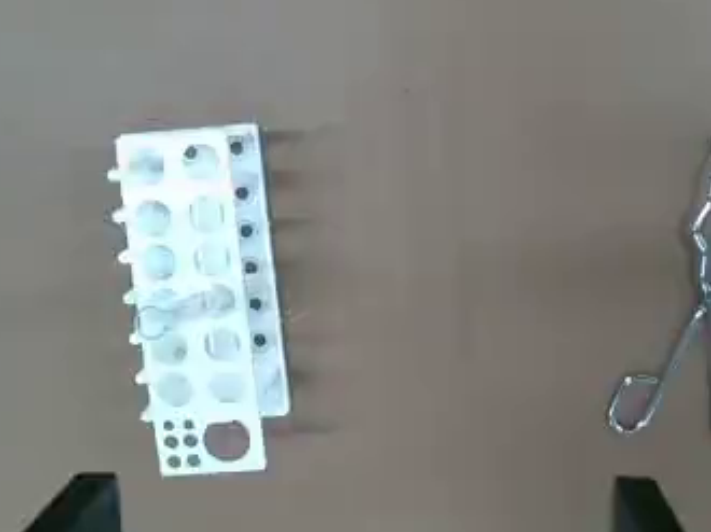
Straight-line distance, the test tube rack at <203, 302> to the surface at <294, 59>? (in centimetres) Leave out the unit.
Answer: 18.6
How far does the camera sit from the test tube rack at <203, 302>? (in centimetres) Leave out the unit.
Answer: 54.0
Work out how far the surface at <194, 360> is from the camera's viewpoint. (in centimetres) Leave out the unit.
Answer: 54.9
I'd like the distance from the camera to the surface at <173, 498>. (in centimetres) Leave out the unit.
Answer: 68.0
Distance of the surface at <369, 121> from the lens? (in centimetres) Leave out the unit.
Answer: 59.8
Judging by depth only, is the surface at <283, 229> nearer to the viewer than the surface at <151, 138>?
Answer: No.
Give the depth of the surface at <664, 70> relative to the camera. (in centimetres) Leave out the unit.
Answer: 56.9
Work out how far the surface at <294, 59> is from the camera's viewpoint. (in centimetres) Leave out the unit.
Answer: 59.4
